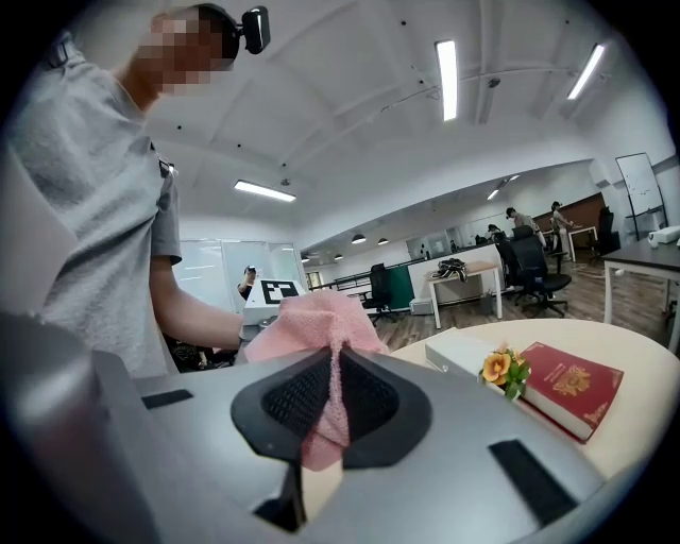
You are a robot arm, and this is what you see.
Comparing the spot at pixel 395,238 and the spot at pixel 369,139, the smaller distance from the camera belongs to the spot at pixel 369,139.
Comparing the pink cloth near 320,340 and the spot at pixel 234,173, the smaller distance from the camera belongs to the pink cloth near 320,340.
Comparing the spot at pixel 345,267 and the spot at pixel 207,294, the smaller distance from the camera belongs to the spot at pixel 207,294.
Comparing the spot at pixel 203,237 and the spot at pixel 328,277, the smaller distance from the camera belongs to the spot at pixel 203,237.
The distance separating the pink cloth near 320,340 and the spot at pixel 234,173 is roughly 4.0 m.
